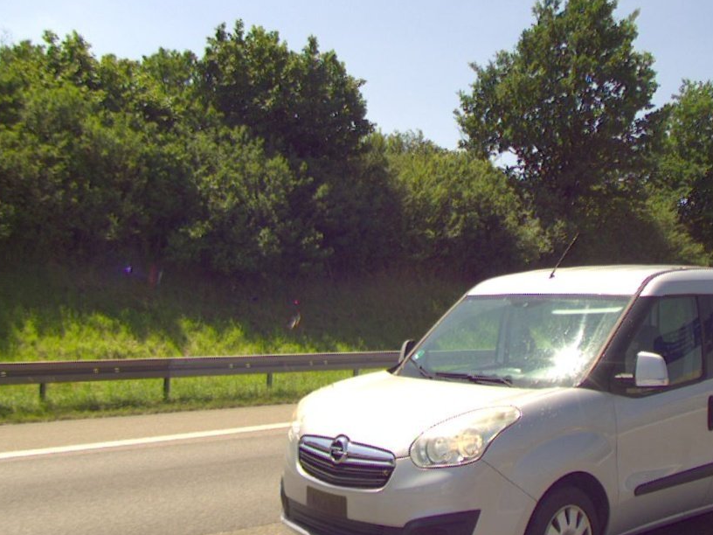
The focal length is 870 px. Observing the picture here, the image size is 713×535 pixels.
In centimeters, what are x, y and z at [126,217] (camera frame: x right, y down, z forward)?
(-527, -109, 1996)

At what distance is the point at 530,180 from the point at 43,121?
2005 cm

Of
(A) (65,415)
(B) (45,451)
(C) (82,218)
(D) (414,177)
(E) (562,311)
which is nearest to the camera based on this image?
(E) (562,311)

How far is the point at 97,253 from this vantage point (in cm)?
2014

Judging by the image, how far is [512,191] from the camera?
30.8 m

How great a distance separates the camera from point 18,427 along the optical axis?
1084 centimetres

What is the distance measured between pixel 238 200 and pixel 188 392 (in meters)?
8.97

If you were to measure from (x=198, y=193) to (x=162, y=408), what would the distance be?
9163 millimetres

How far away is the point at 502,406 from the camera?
468cm

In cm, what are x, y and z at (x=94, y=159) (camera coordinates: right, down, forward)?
(-594, -235, 1981)

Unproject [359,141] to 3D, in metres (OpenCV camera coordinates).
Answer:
(0.09, -3.66, 26.43)

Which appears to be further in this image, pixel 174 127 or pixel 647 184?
pixel 647 184

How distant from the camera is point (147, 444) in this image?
9.45 meters

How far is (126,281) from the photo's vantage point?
1968 centimetres

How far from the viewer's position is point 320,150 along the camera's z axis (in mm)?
25282

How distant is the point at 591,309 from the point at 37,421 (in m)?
8.18

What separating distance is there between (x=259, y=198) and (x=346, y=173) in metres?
6.67

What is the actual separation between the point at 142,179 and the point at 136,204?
57 cm

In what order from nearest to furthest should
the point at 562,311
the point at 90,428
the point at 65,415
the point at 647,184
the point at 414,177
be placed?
the point at 562,311
the point at 90,428
the point at 65,415
the point at 414,177
the point at 647,184

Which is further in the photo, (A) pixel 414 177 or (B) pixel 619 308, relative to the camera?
(A) pixel 414 177

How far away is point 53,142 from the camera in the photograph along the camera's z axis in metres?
19.7

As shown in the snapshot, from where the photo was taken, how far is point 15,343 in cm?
1596
